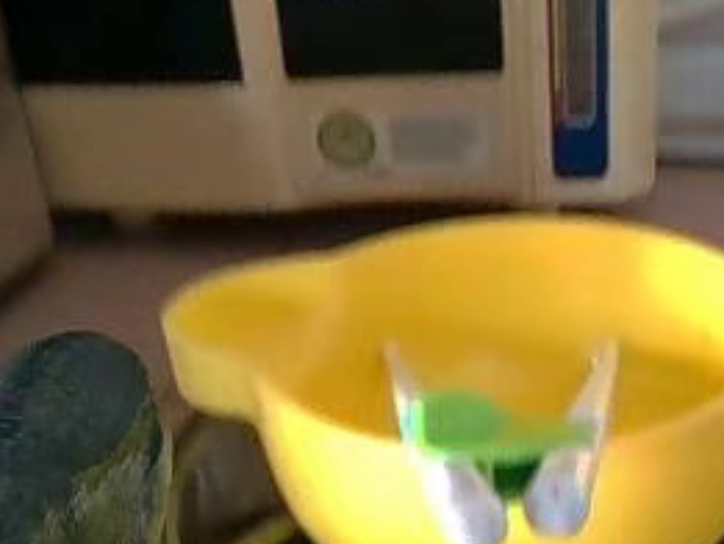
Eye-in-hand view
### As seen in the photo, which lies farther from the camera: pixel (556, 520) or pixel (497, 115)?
Pixel (497, 115).

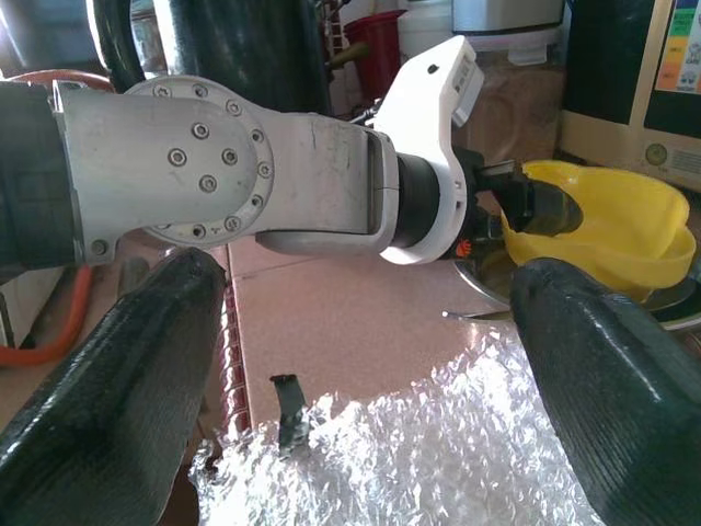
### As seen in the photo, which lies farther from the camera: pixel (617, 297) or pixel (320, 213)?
Pixel (320, 213).

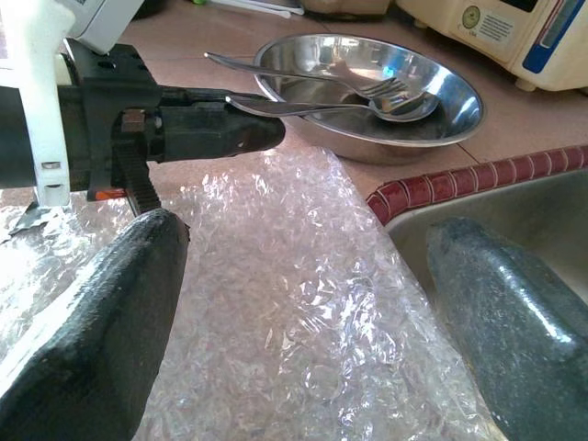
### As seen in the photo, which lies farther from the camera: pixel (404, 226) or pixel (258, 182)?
Pixel (404, 226).

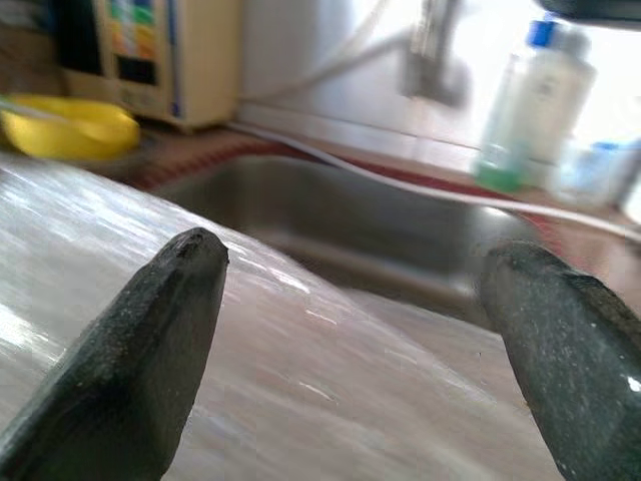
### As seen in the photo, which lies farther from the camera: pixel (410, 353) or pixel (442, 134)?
Pixel (442, 134).

